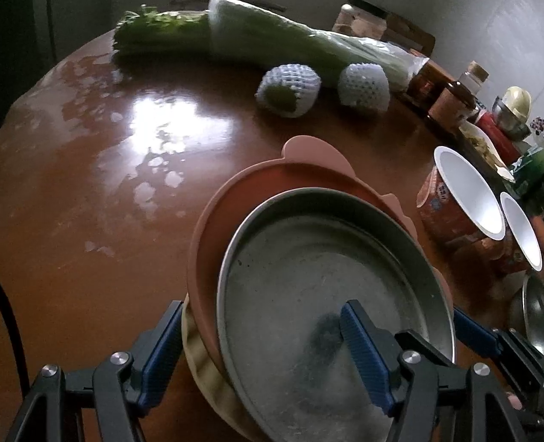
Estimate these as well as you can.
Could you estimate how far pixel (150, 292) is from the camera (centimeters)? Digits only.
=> 13.2
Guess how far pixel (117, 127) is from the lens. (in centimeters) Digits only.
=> 19.1
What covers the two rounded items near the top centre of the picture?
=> white foam netting
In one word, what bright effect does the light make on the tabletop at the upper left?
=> glare
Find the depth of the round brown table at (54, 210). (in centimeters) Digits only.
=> 13.7
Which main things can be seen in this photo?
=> grey round dish, netted items, patterned cups, bottle, table, gripper
